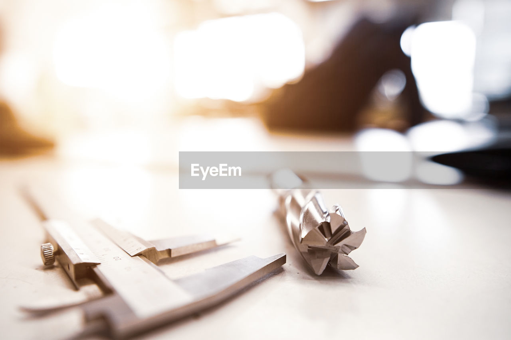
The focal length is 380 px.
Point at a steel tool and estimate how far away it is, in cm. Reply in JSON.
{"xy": [135, 272], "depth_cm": 13.1}
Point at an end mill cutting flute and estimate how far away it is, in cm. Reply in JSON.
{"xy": [316, 226], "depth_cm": 13.9}
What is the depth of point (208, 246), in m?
0.164
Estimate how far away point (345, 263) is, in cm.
14.3
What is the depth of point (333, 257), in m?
0.143
